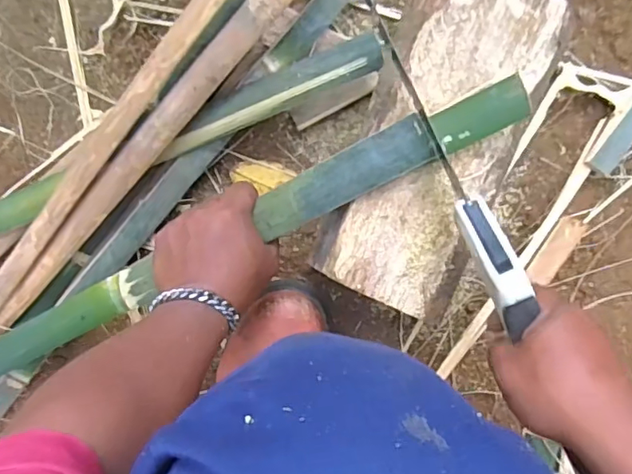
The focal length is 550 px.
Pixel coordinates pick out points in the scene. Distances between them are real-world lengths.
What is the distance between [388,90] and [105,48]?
31.8 centimetres

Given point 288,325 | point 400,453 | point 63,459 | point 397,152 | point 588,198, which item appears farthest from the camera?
point 588,198

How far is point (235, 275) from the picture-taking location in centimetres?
43.9

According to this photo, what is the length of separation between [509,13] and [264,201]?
233mm

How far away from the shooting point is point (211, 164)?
0.584m

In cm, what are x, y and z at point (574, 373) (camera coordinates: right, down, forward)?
(16.1, 8.7, 35.6)

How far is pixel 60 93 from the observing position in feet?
1.941

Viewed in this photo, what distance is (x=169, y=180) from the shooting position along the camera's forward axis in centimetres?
57.1

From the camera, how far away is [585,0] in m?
0.584

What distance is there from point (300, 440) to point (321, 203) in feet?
0.986

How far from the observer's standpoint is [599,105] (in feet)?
1.900

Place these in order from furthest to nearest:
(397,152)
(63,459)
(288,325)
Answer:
(288,325)
(397,152)
(63,459)

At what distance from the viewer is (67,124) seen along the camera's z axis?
0.595m

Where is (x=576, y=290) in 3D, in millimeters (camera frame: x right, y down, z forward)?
(259, 57, 580)

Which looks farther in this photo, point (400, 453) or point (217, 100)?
point (217, 100)

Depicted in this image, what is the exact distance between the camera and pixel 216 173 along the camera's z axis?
59.9cm

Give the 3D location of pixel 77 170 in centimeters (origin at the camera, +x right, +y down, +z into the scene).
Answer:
(-23.8, -6.6, 53.4)

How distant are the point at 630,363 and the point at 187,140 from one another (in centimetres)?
49.4

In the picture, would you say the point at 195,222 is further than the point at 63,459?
Yes

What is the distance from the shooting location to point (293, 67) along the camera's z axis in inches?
21.58

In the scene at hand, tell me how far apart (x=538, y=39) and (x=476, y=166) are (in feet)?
0.333

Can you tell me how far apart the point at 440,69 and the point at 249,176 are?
0.227 m
